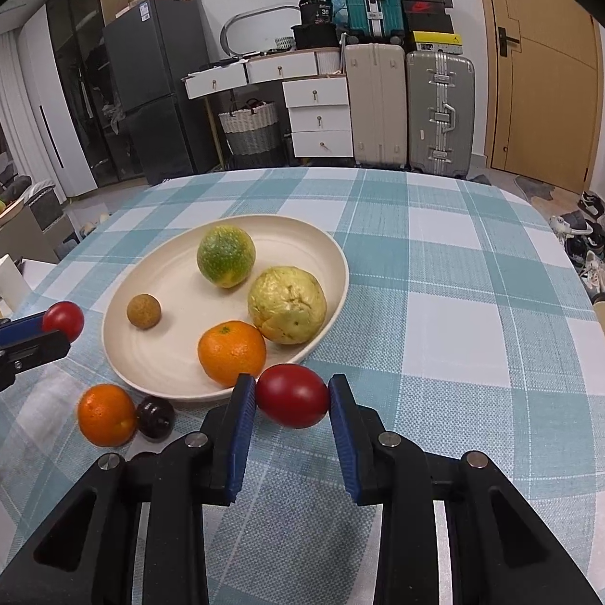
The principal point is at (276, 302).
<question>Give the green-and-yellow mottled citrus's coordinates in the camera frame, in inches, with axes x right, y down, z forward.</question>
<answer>-1.9, -1.6, 8.2</answer>
